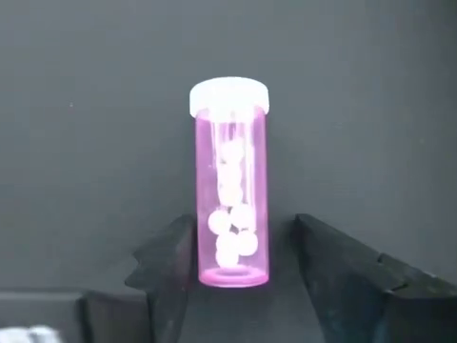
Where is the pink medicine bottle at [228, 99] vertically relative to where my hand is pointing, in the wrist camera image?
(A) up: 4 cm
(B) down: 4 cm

A

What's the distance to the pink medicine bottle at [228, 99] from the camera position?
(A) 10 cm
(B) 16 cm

A

